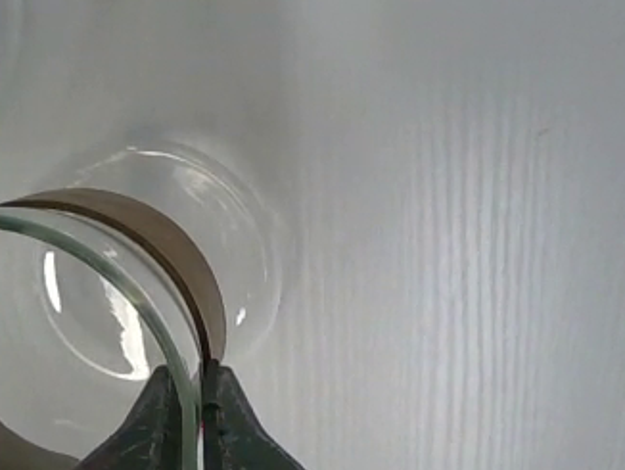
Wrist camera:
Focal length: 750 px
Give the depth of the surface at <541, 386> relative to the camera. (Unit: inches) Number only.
10.3
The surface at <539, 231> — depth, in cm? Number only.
25.1
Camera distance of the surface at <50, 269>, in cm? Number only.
17.7
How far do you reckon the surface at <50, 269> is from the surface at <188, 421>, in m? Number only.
0.084
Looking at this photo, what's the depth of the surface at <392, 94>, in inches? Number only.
9.6
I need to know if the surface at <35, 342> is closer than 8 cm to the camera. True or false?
False.
